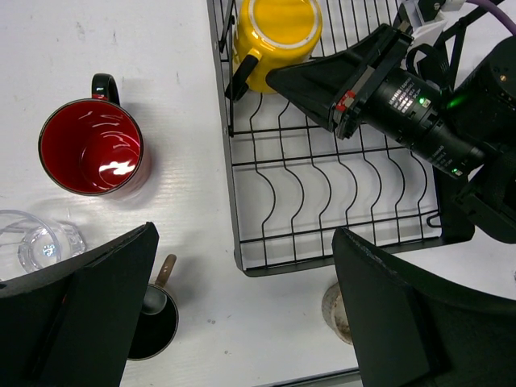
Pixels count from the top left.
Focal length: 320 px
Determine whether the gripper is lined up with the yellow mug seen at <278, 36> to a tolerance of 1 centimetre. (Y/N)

N

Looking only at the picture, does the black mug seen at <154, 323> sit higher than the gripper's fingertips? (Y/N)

N

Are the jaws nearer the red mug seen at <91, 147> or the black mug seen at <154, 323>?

black mug

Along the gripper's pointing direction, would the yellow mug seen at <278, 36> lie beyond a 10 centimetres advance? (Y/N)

Y

